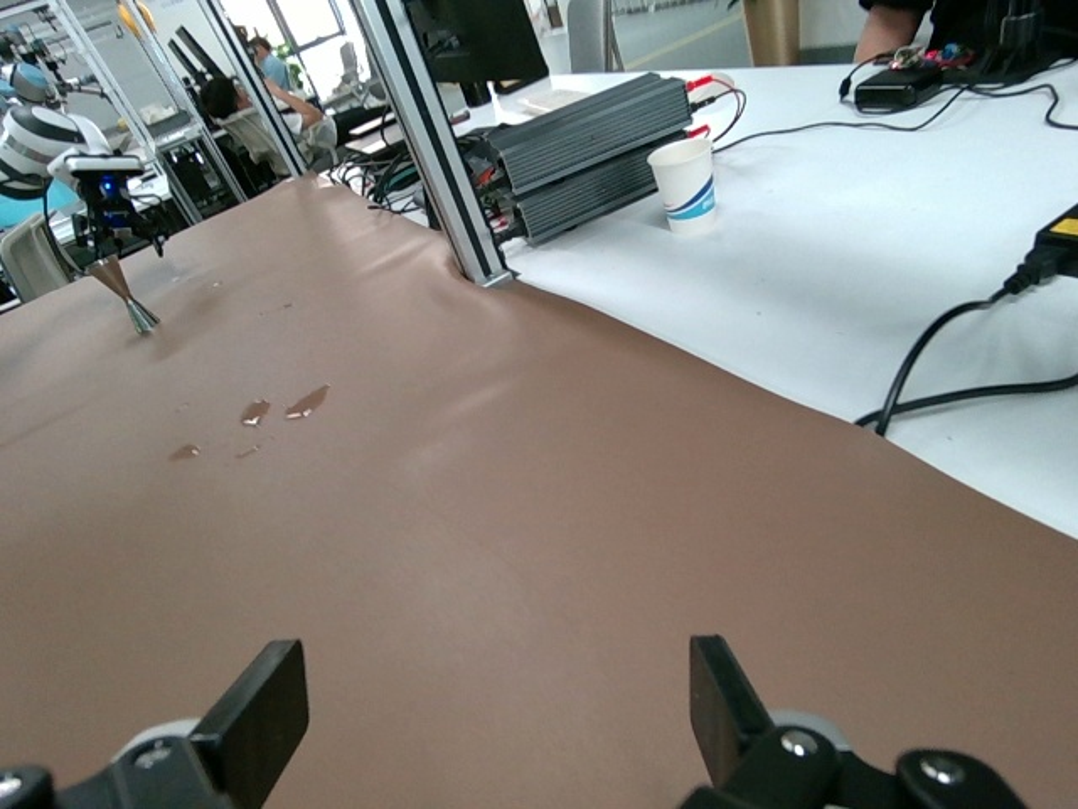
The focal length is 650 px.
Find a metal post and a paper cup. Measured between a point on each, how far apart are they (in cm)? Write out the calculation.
Metal post: at (430, 137), depth ≈ 65.6 cm
Paper cup: at (689, 179), depth ≈ 68.2 cm
Difference in the image plane ≈ 27.0 cm
Depth difference = 68.2 − 65.6 = 2.6 cm
Total distance = √(difference in the image plane² + depth difference²) = √(27.0² + 2.6²) = 27.1 cm
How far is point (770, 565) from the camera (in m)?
0.347
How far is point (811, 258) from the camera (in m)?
0.600
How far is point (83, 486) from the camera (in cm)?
67.2
